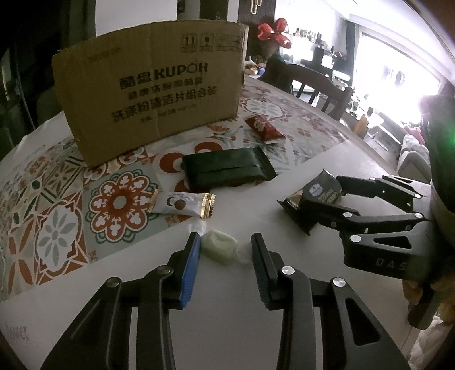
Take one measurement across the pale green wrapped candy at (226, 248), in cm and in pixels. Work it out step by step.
Physical size ≈ 2.1 cm
Opposite edges: (221, 263), (231, 236)
Size in pixels = √((231 - 221)² + (263 - 236)²) = 29 px
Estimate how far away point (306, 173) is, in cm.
18.8
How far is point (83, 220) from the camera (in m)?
0.129
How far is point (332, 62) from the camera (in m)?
2.341
